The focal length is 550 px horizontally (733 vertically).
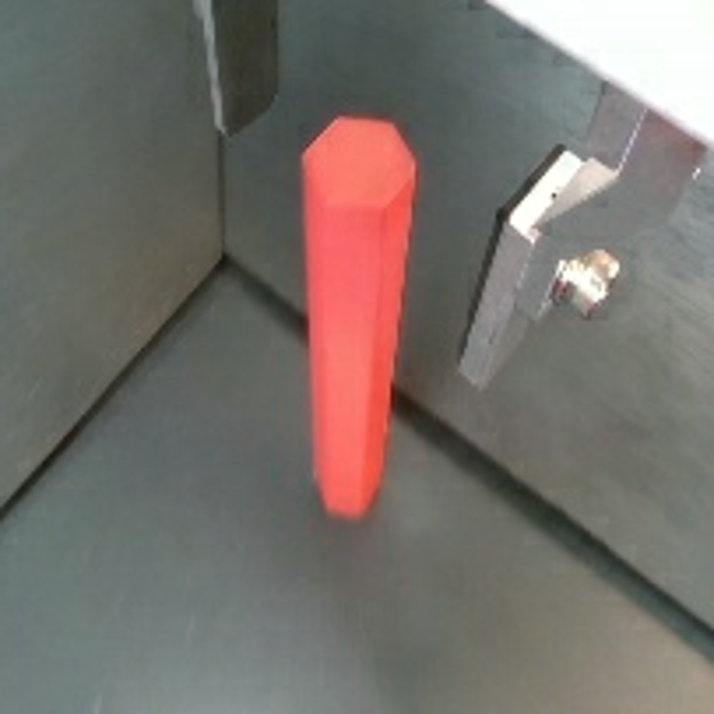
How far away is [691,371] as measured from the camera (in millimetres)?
244

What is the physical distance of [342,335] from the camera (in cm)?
18.6

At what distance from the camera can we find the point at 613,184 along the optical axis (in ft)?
0.307

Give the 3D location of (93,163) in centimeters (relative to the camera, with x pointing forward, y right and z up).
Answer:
(28.1, -14.1, 7.8)

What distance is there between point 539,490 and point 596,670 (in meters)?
0.060

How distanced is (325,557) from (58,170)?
0.200 meters

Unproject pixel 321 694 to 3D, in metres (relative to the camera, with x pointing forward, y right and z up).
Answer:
(0.235, -0.015, -0.106)

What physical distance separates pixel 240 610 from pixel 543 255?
196 mm

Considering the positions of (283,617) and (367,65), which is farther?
(367,65)

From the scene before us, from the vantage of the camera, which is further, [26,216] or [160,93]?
[160,93]

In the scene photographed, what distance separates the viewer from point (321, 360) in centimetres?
19.9

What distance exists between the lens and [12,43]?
0.839 ft

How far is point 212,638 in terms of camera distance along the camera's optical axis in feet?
0.794

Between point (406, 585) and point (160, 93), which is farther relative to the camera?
point (160, 93)

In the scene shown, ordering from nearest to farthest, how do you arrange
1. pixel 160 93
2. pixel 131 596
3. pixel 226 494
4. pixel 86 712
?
1. pixel 86 712
2. pixel 131 596
3. pixel 226 494
4. pixel 160 93

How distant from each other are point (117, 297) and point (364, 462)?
15.4cm

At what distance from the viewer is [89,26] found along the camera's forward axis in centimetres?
28.0

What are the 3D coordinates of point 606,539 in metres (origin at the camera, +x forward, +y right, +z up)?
(0.258, 0.112, -0.061)

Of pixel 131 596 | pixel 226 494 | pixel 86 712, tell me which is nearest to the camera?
pixel 86 712

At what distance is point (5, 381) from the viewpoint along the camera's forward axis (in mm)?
256

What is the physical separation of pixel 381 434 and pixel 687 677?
15.0cm

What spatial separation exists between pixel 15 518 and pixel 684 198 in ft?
1.075

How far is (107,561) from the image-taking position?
10.01 inches
